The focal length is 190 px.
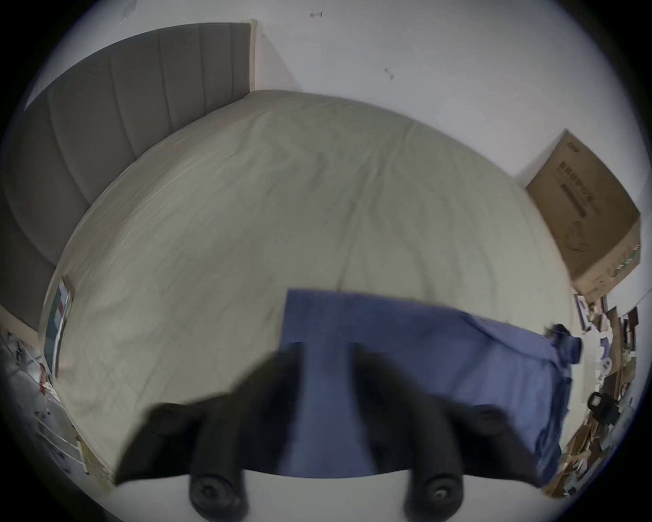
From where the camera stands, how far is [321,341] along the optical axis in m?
0.156

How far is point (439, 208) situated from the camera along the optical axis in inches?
11.02

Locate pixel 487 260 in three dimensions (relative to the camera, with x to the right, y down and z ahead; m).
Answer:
(0.256, -0.002, 0.238)

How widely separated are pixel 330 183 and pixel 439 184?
23.4 cm

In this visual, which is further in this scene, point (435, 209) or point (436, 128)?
point (436, 128)

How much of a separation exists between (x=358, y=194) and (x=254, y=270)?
0.175 m

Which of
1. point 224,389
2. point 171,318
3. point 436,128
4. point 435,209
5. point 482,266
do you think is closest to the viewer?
point 224,389

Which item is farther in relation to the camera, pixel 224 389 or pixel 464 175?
pixel 464 175

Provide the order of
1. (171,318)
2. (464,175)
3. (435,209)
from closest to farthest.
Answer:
(171,318)
(435,209)
(464,175)

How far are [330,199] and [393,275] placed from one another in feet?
0.414

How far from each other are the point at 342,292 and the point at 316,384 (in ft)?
0.286

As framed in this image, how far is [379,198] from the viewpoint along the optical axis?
26.4cm

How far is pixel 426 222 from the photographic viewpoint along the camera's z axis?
0.254m

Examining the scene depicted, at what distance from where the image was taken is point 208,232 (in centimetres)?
19.5

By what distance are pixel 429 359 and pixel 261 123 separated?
0.532m

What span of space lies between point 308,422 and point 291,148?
15.28 inches

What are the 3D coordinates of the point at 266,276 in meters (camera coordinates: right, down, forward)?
(-0.058, 0.014, 0.180)

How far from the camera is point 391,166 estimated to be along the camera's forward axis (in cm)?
32.3

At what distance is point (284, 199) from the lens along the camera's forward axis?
23.5 centimetres

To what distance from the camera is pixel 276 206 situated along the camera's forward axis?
228mm

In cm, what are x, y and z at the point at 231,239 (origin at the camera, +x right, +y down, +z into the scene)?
(-10.5, -2.4, 19.5)

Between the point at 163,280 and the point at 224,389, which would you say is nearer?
the point at 224,389

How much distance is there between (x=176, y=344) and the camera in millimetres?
131
